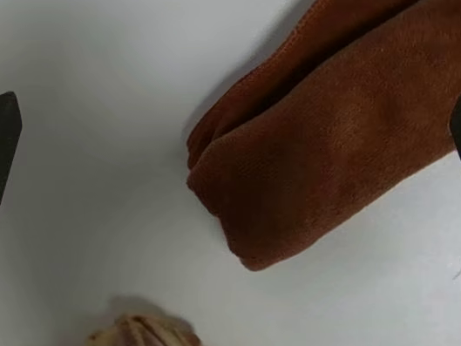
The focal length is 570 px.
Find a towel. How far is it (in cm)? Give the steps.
Position in the image: (325, 125)
Opposite edges: (309, 8), (415, 172)
Apparent span = √((415 - 309)² + (172 - 8)²) = 195 px
Physical span ≈ 8.4 cm
Depth = focal length · physical span / apparent span = 570 · 8.4 / 195 = 24.6 cm
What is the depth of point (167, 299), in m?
0.285
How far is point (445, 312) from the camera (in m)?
0.262
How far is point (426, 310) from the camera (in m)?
0.264
